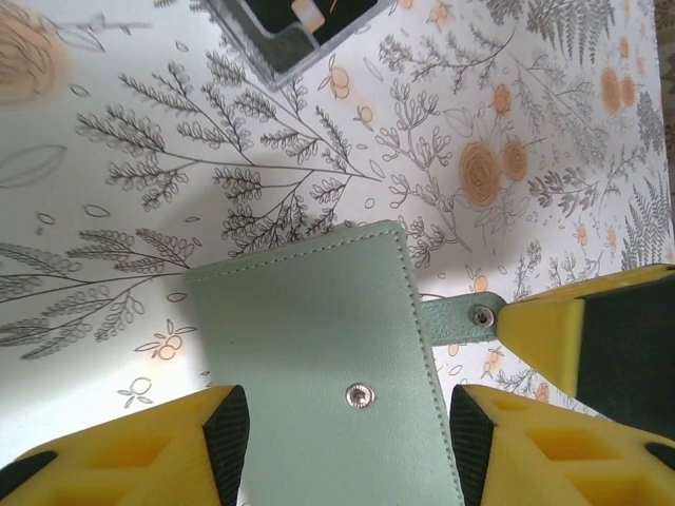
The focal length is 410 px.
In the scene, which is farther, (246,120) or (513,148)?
(513,148)

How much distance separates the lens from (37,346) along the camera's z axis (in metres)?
0.118

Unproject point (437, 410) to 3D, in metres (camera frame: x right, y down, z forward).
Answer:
(0.029, 0.047, 0.124)

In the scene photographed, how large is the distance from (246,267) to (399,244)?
50 mm

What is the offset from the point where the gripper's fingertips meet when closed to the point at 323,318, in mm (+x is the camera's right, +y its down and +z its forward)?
(-7, -14, 33)

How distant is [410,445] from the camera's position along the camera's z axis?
127mm

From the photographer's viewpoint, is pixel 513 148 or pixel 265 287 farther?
pixel 513 148

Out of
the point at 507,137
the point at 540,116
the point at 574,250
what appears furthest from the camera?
the point at 574,250

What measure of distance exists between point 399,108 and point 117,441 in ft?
0.606

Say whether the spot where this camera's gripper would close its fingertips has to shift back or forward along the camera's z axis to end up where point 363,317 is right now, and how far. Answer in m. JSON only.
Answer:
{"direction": "forward", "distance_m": 0.031}

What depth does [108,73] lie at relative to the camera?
0.423 feet

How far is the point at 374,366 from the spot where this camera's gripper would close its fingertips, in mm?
33

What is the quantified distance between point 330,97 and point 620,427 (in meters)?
0.157

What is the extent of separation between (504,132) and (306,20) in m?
0.168

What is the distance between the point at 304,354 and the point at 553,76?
0.288 m

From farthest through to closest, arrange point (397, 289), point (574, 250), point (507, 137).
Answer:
point (574, 250), point (507, 137), point (397, 289)

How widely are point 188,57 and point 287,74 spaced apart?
0.036 metres

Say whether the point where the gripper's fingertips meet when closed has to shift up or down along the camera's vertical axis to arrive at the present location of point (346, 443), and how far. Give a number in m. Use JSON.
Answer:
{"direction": "down", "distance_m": 0.027}

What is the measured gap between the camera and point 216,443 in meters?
0.074

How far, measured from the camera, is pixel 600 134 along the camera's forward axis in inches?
13.65

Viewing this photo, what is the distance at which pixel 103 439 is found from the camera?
0.067 metres

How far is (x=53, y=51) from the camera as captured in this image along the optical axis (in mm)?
121

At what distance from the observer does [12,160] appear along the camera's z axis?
0.115 meters

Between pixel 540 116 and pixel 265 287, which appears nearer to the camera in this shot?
pixel 265 287

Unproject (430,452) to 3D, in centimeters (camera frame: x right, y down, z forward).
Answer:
(2.8, 6.1, 12.6)

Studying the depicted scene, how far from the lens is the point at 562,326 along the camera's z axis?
143mm

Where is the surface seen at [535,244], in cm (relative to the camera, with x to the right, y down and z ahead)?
(13.3, -0.7, 28.1)
